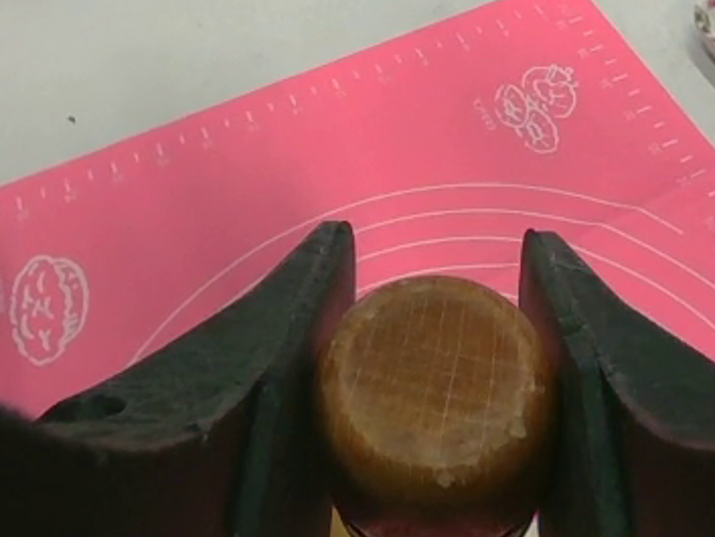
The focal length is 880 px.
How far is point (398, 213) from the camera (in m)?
0.34
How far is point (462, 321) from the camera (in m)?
0.10
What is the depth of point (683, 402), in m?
0.08
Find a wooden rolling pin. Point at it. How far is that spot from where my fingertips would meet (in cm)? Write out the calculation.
Where the fingertips would meet: at (437, 250), depth ~ 14.9 cm
Wooden rolling pin: at (434, 365), depth ~ 9.3 cm
Ahead = object depth - fingertip depth = 9.3 - 14.9 = -5.6 cm
Right of the fingertips ~ 0.1 cm
Down from the fingertips ~ 0.5 cm
Distance = sqrt(ahead**2 + right**2 + down**2) = sqrt((-5.6)**2 + 0.1**2 + 0.5**2) = 5.6 cm
